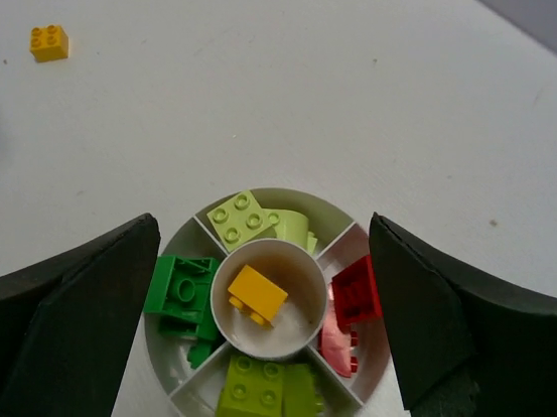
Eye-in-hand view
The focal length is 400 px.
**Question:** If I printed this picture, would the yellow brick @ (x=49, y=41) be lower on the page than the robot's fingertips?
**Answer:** no

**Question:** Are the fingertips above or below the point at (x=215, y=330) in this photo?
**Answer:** above

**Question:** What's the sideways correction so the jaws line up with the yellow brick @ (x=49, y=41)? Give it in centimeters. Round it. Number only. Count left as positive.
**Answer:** 24

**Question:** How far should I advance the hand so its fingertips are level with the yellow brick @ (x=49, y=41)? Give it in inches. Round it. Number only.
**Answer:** 12

